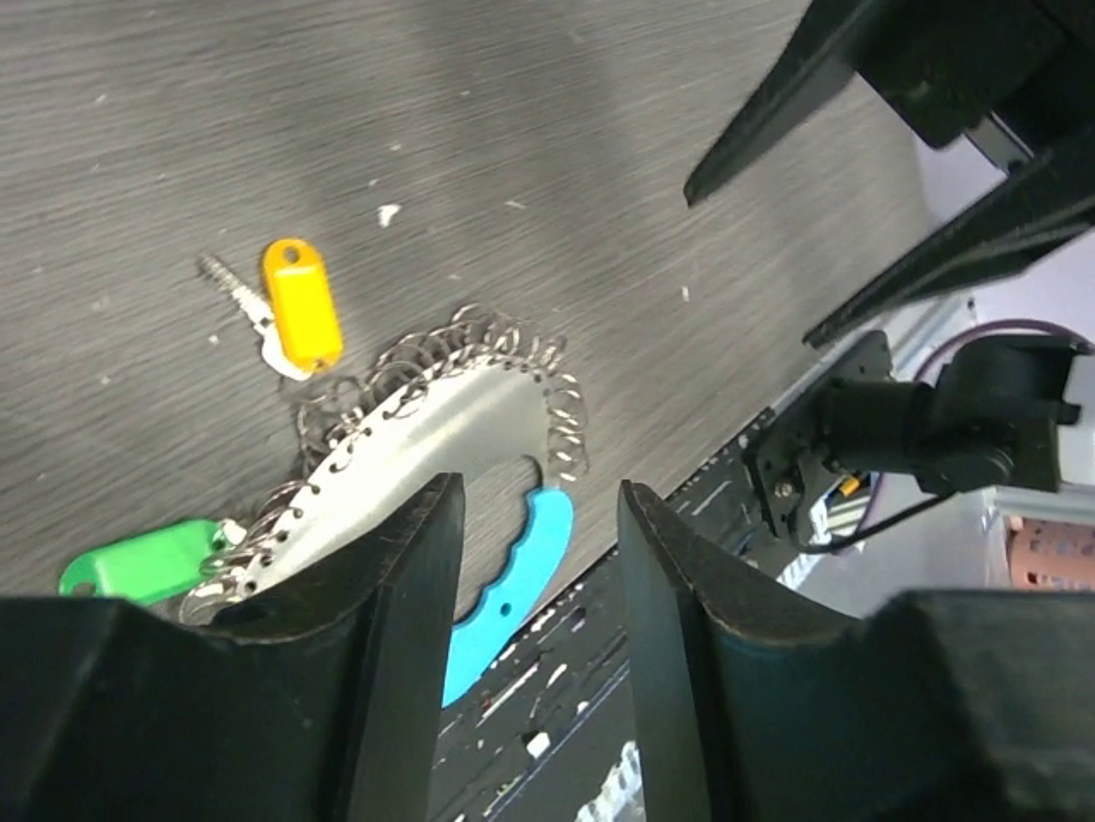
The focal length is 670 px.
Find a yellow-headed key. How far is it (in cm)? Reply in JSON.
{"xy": [295, 273], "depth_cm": 23.8}
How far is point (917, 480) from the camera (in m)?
0.414
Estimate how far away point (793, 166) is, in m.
0.455
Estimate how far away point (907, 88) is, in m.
0.204
